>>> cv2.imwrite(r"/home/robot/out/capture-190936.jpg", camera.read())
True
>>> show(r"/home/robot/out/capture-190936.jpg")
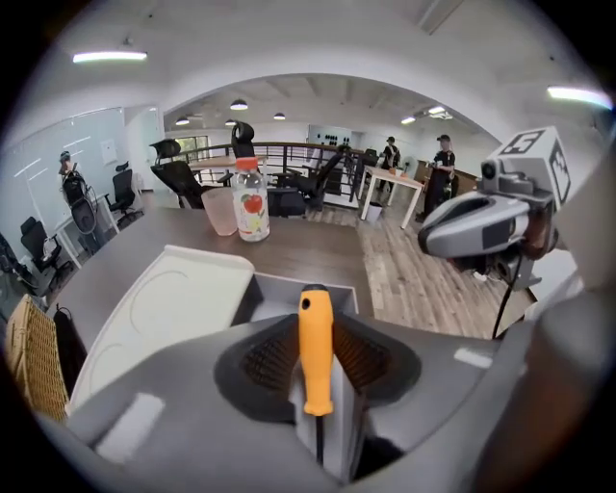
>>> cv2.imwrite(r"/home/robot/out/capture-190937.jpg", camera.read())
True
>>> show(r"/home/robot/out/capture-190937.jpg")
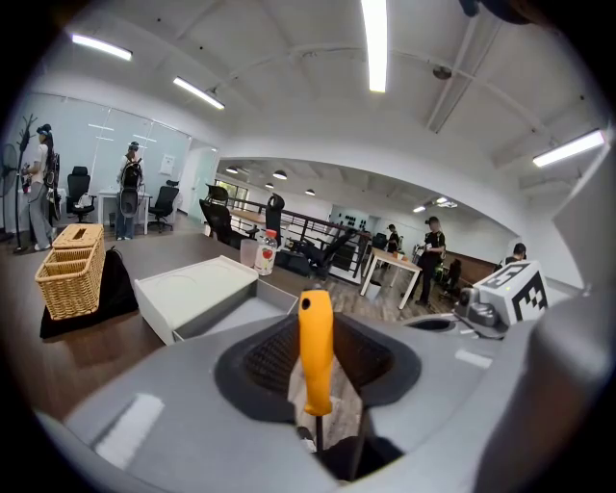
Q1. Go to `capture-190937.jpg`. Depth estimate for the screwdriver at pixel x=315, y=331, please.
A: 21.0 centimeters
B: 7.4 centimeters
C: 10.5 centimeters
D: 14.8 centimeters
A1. C

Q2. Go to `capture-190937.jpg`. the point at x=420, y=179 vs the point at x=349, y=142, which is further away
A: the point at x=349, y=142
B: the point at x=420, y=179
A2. A

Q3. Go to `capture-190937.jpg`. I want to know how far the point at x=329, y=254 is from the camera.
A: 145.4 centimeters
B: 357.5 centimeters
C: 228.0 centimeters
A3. C

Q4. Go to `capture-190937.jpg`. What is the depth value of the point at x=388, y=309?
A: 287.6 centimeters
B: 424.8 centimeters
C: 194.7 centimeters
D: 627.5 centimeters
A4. C

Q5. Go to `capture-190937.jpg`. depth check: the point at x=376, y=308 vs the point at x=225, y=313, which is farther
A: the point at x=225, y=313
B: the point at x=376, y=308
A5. B

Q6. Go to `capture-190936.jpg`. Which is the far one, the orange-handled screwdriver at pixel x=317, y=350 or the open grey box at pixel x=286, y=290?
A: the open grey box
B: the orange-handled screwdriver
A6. A

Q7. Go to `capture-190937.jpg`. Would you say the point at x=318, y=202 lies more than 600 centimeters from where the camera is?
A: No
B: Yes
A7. A

